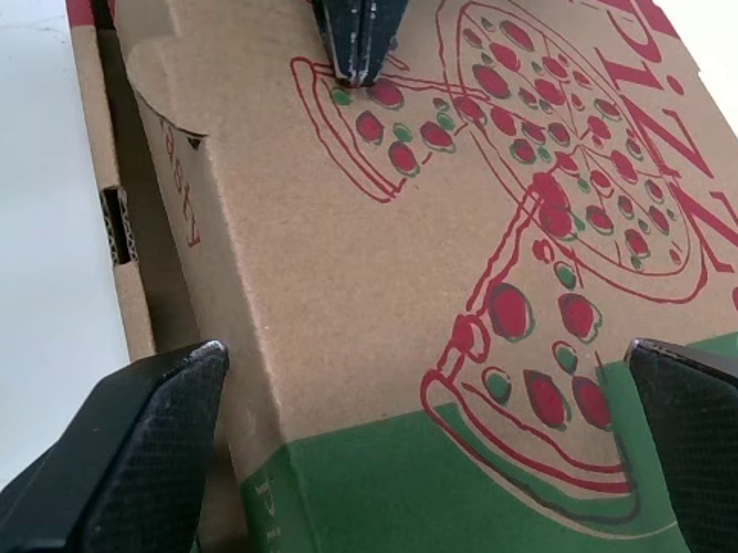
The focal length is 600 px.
**Question:** Of the spot at (497, 185) and the spot at (657, 346), which has the smaller depth? Use a full sentence.
**Answer:** Between the spot at (657, 346) and the spot at (497, 185), the nearer to the camera turns out to be the spot at (657, 346).

**Question:** Let me know the depth of the spot at (257, 339). Use a full sentence.
**Answer:** From where the picture was taken, the spot at (257, 339) is about 8.6 cm away.

**Question:** Along the viewing direction, how far away is the spot at (585, 145)? Use a full sentence.
**Answer:** The camera sees the spot at (585, 145) at a depth of 16.1 cm.

**Question:** Length of the straight line joining the spot at (657, 346) and the spot at (497, 185)? Use a full sentence.
**Answer:** The distance separating the spot at (657, 346) and the spot at (497, 185) is roughly 5.0 cm.

**Question:** So how far away from us is the spot at (321, 32) in this picture? Use a full sentence.
**Answer:** The depth of the spot at (321, 32) is 12.3 cm.

**Question:** I need to know if the spot at (413, 141) is closer than 6 cm to the camera.
**Answer:** no

